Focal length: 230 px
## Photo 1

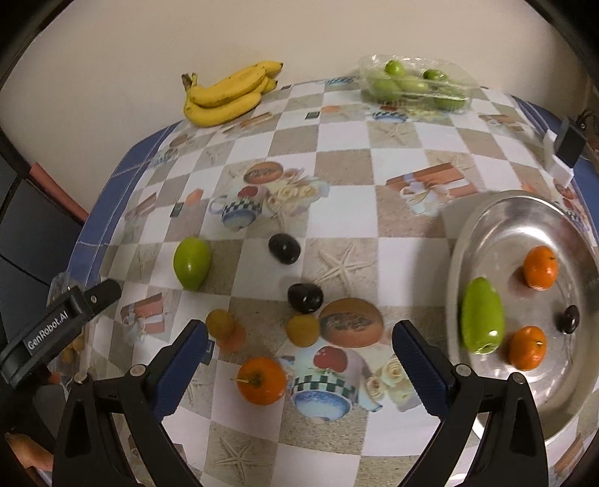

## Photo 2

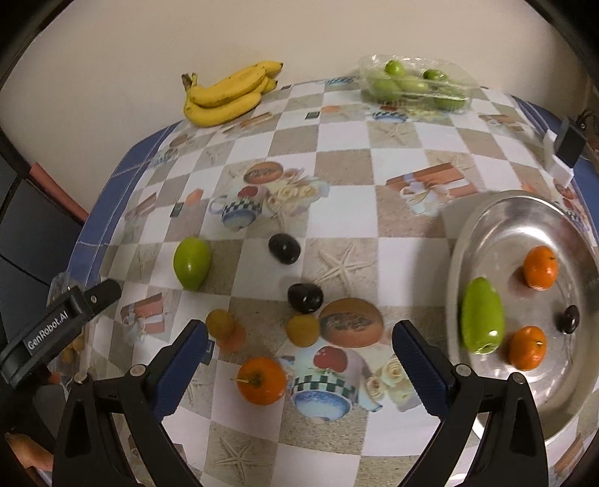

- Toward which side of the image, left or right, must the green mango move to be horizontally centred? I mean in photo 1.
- left
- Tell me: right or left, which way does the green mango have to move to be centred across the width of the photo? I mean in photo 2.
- left
